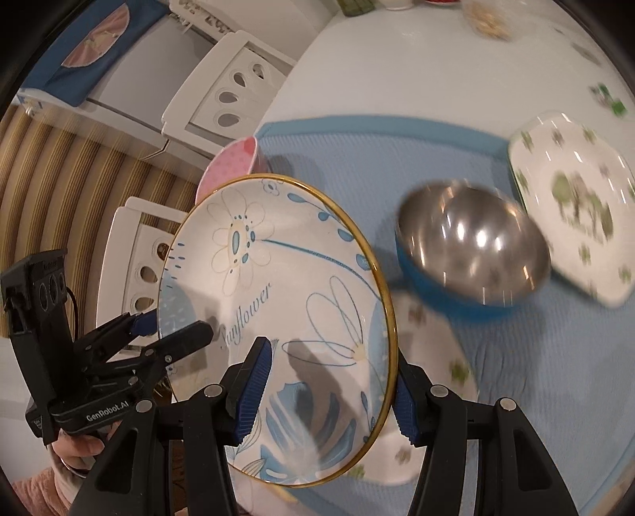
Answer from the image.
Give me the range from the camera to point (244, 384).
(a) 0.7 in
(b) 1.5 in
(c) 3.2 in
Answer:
(c)
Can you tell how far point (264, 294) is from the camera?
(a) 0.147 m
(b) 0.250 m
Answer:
(a)
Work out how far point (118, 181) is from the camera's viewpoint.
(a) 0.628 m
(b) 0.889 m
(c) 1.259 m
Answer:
(b)
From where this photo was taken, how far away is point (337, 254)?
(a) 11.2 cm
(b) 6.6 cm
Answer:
(a)
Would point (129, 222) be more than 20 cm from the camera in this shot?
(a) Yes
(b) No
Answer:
(a)
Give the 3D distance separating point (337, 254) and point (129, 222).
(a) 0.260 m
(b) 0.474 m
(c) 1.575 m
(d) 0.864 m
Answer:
(b)
